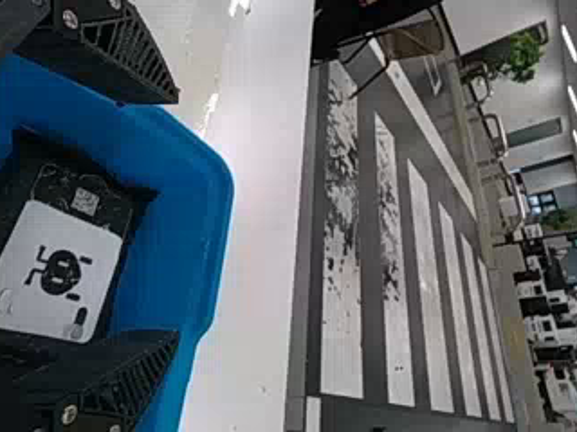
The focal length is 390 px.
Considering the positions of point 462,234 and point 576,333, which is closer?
point 462,234

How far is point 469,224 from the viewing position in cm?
560.7

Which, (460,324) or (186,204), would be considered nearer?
(186,204)

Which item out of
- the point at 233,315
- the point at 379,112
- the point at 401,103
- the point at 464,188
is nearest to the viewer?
the point at 233,315

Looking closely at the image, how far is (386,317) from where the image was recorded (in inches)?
96.20

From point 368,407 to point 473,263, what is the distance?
379.2 cm

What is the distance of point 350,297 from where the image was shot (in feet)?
6.972

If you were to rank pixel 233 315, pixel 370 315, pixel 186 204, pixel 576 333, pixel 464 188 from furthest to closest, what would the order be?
pixel 576 333 > pixel 464 188 > pixel 370 315 > pixel 233 315 > pixel 186 204

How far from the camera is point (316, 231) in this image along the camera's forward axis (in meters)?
2.008

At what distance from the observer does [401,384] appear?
238.5 centimetres

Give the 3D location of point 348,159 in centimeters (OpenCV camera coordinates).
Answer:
(40.4, -37.7, 256.7)

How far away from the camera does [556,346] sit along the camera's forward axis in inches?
304.32

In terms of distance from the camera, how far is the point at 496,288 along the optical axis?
5880 millimetres

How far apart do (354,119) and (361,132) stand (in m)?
0.116

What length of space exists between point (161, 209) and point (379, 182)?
277.3cm

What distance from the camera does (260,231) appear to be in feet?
1.412

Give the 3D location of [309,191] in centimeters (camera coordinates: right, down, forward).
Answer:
(11.3, -12.8, 204.9)

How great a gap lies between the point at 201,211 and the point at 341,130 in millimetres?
2425

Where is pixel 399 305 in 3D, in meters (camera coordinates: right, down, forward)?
(0.771, 0.618, 2.658)

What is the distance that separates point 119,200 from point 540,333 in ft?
30.197

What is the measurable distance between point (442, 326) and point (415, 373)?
0.902 m

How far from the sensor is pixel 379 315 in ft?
7.766

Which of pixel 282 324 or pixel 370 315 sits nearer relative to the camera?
pixel 282 324
